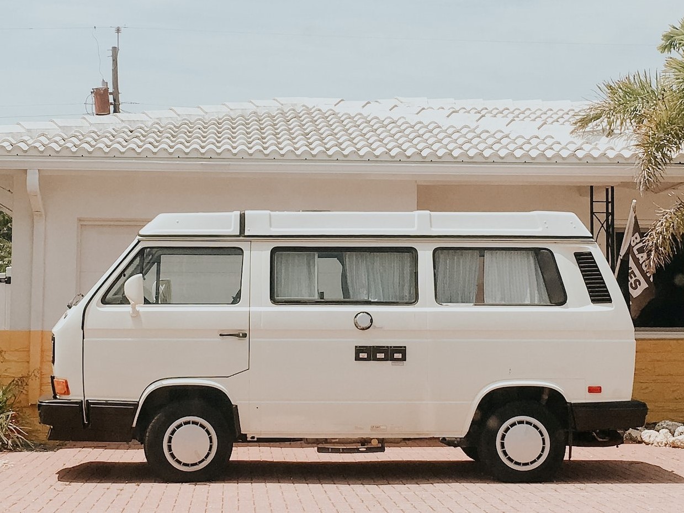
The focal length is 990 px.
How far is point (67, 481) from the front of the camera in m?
8.27

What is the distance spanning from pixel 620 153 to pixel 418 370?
4640mm

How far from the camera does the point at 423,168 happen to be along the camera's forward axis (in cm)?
1112

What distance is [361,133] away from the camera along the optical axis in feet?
42.0

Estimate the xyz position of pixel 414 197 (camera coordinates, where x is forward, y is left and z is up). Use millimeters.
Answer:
(11706, -857, 700)

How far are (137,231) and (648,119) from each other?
596 cm

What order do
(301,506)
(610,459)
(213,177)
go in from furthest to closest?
(213,177) > (610,459) > (301,506)

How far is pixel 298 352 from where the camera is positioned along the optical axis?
8085 mm

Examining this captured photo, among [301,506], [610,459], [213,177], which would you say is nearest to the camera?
[301,506]

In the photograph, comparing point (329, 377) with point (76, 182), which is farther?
point (76, 182)

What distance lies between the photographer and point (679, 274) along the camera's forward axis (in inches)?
492

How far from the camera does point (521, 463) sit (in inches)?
320

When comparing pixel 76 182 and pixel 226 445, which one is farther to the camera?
pixel 76 182

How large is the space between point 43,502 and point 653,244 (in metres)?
6.65

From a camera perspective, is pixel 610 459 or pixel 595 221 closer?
pixel 610 459

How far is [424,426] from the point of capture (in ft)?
26.7

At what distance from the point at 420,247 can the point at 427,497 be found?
6.78 feet

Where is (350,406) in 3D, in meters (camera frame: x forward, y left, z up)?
(8.09, -0.07, -1.23)

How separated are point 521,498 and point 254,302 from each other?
2.63 metres

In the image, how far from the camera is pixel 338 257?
8306mm

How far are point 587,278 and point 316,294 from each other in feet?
7.47

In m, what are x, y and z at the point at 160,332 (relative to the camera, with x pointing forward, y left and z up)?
(8.05, 1.47, -0.61)

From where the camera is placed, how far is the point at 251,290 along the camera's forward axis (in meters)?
8.19
